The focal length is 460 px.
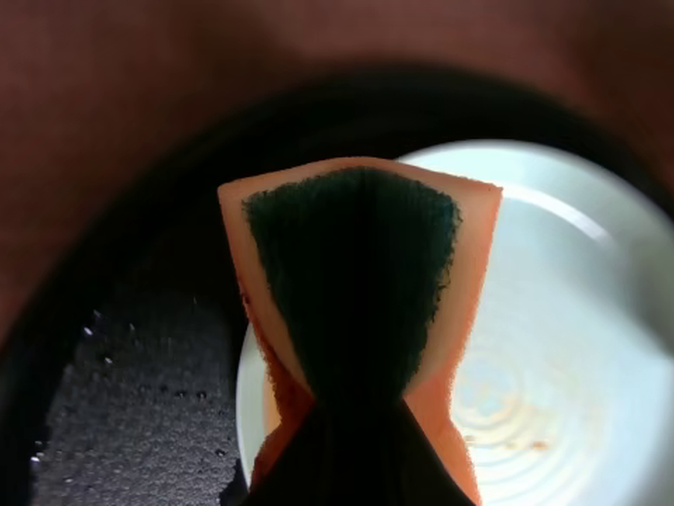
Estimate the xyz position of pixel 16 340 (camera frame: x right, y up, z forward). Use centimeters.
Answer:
(-10.8, -2.9, 15.7)

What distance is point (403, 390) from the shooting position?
80 mm

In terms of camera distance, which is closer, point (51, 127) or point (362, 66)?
point (51, 127)

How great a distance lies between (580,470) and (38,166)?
9.57 inches

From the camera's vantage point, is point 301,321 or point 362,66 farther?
point 362,66

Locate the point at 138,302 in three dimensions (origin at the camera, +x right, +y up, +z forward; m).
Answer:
(-0.072, -0.018, 0.168)

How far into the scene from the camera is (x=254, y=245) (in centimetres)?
8.3

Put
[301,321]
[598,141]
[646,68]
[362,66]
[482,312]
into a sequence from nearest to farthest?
[301,321], [482,312], [362,66], [598,141], [646,68]

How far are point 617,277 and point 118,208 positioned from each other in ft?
0.658

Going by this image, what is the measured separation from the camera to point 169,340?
0.559ft

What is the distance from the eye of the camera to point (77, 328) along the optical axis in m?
0.160

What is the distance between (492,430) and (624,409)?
0.059 m

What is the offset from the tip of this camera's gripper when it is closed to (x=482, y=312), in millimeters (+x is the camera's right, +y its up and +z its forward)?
(57, 9, 92)

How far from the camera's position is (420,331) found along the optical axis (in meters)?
0.082

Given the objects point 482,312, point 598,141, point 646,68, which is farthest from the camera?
point 646,68

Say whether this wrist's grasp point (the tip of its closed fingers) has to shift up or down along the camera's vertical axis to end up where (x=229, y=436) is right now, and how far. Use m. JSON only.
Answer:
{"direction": "down", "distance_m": 0.035}

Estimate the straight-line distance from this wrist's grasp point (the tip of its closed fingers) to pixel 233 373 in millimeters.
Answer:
93

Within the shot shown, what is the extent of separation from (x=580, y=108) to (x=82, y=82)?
9.56 inches

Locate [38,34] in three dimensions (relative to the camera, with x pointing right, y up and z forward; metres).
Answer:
(-0.109, 0.080, 0.170)

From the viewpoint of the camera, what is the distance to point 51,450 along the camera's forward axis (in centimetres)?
15.5

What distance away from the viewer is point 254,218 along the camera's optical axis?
0.271 feet

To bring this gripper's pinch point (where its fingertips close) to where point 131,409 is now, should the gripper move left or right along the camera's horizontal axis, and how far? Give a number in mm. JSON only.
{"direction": "left", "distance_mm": 76}

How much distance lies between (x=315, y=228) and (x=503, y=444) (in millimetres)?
151

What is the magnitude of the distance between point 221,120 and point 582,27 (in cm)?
21.5

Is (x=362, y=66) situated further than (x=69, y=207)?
Yes

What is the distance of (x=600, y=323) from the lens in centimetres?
18.9

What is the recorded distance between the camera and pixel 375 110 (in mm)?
200
